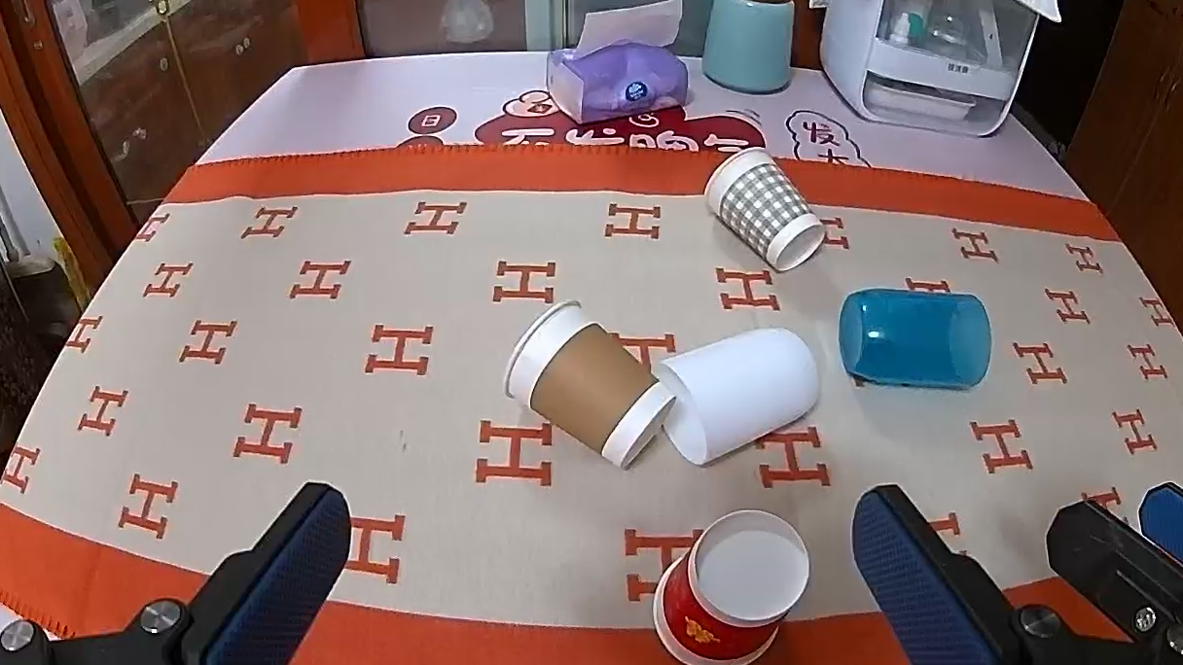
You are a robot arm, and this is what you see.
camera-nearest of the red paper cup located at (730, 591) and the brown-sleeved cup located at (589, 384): The red paper cup
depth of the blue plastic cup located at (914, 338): 36.4 centimeters
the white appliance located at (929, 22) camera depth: 56.4 centimeters
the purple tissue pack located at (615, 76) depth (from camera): 60.3 centimeters
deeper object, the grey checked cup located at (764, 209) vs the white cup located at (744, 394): The grey checked cup
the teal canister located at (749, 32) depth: 63.4 centimeters
